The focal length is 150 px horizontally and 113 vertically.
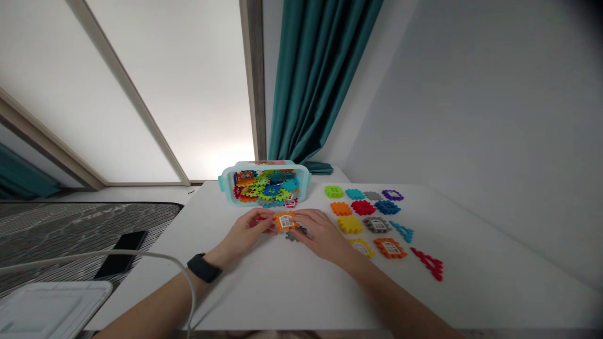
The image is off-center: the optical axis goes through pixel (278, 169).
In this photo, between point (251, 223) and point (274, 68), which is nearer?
point (251, 223)

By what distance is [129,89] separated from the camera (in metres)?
0.852

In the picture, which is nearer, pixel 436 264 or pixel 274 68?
pixel 436 264

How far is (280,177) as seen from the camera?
503 millimetres

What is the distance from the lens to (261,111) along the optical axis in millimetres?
925

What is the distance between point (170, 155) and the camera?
1.278 m

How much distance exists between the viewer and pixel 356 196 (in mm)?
511

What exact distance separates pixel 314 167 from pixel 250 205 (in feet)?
2.582

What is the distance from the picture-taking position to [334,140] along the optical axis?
3.705 ft

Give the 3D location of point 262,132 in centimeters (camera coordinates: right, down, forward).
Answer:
(-11.5, -34.3, 103.9)

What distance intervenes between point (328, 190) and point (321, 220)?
0.238m

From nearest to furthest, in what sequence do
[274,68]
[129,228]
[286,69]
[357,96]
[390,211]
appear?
[390,211], [129,228], [286,69], [274,68], [357,96]

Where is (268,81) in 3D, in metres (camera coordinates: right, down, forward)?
(-0.060, -0.656, 0.832)

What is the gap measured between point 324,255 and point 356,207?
0.235 meters

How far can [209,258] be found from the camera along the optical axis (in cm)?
26.0

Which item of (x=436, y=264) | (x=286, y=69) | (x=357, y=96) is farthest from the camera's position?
(x=357, y=96)

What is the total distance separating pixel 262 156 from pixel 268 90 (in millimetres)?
587

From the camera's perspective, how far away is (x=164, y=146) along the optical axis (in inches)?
46.74

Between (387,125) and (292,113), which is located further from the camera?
(387,125)

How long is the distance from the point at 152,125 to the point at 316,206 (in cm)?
127.9

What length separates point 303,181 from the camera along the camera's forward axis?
437mm

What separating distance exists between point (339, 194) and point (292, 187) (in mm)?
162

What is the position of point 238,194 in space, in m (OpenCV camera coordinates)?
(-0.132, 0.109, 0.477)
